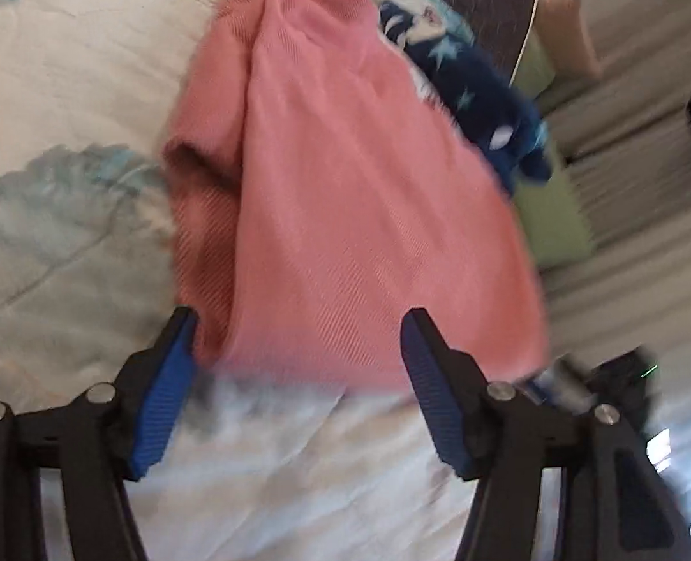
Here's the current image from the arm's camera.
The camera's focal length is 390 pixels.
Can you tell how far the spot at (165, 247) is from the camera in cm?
Its depth is about 11.2 centimetres.
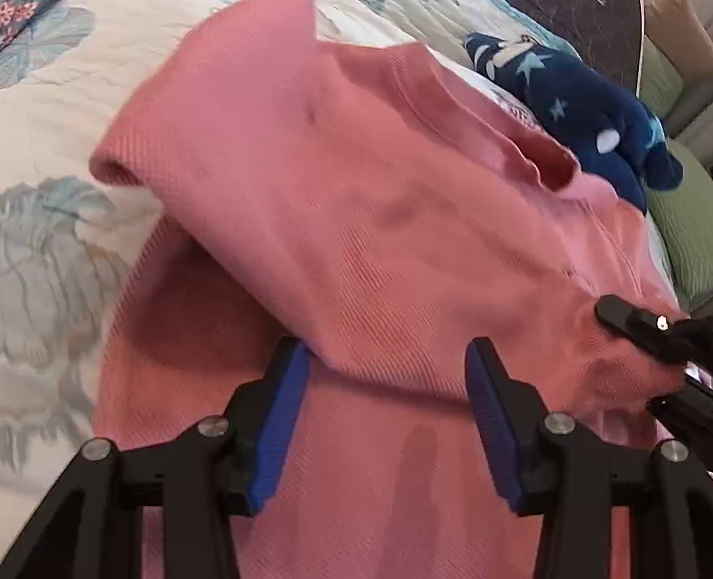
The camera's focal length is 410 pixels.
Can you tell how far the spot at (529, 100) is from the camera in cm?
Its depth is about 41.3 centimetres.
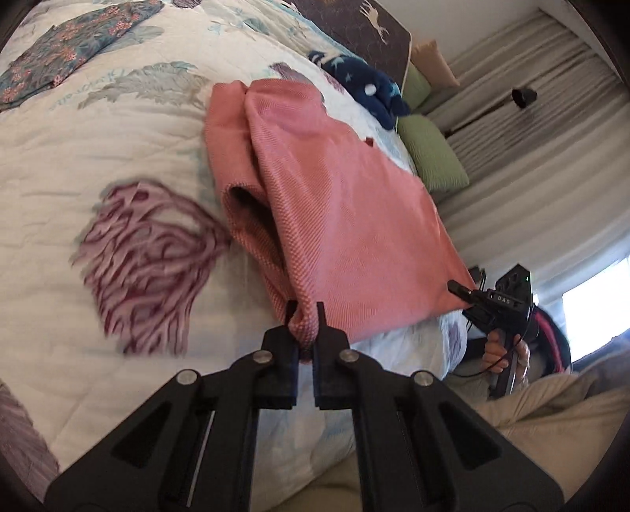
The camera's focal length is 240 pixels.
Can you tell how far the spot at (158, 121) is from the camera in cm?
Its depth is about 14.1 centimetres.
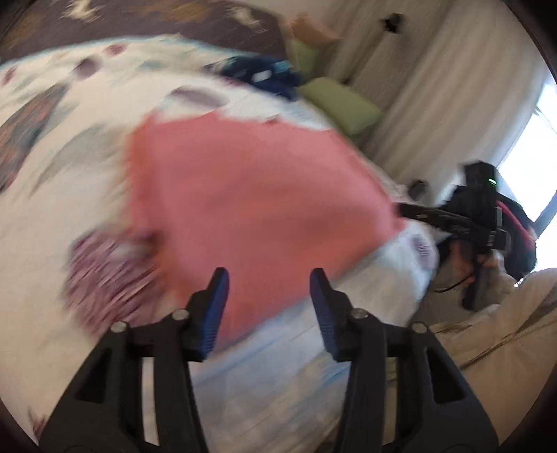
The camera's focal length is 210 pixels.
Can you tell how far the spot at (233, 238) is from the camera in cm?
Its depth is about 18.0 centimetres.
